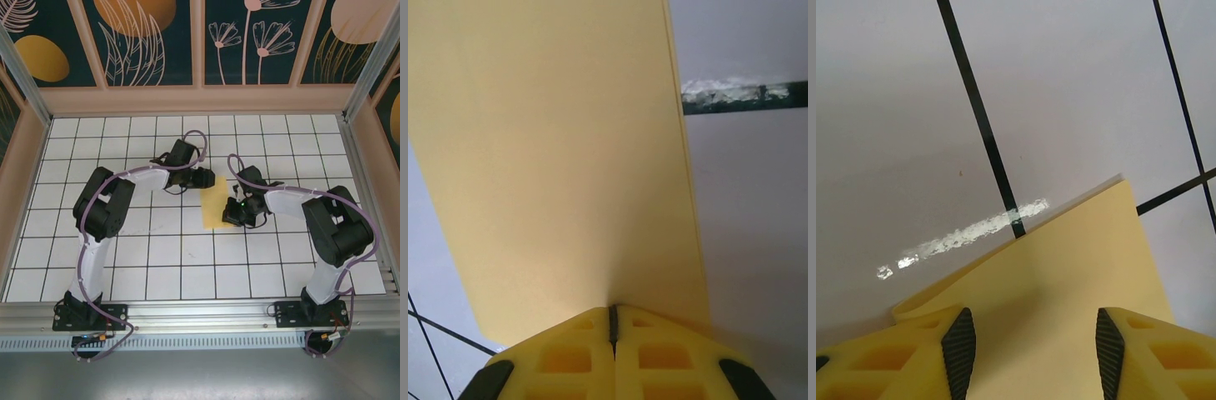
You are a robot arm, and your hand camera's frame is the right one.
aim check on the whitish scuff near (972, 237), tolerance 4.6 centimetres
Yes
